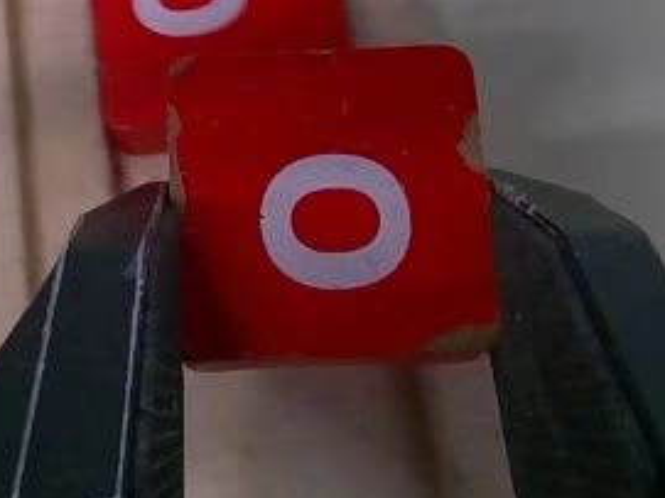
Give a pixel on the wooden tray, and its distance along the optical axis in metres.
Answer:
[8, 57], 0.120 metres

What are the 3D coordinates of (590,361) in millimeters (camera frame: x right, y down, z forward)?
(18, 8, 71)

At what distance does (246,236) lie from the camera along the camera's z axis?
93 millimetres

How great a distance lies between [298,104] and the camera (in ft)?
0.31

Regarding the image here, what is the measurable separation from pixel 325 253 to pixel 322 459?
0.097 feet

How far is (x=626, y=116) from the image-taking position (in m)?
0.13

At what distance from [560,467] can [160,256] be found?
1.41 inches

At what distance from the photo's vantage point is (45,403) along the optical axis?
65 mm

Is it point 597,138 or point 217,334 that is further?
point 597,138

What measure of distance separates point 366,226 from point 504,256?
0.042 ft

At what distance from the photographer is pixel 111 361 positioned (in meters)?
0.07

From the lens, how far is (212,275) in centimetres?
9.2

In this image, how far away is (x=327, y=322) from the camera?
0.301 ft

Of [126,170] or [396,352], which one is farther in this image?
[126,170]

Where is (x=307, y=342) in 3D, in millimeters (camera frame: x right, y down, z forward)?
(-2, 9, 92)

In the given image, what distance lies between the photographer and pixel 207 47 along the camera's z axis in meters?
0.12
